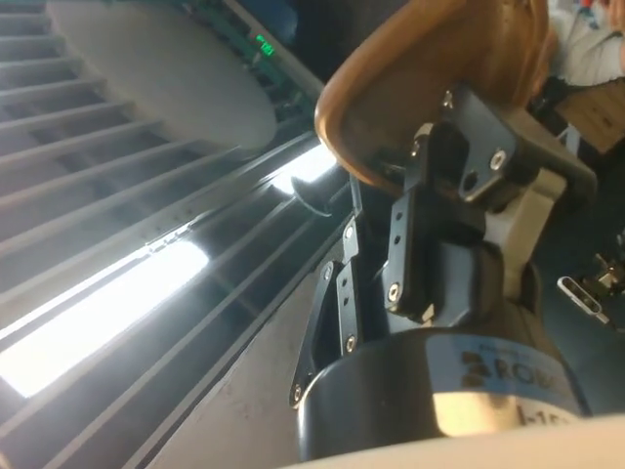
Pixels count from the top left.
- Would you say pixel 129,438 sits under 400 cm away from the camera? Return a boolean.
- True
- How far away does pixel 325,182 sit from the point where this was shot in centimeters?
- 379 cm.
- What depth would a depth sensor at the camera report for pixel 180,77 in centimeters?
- 356 cm.
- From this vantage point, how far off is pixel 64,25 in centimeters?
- 316 cm.
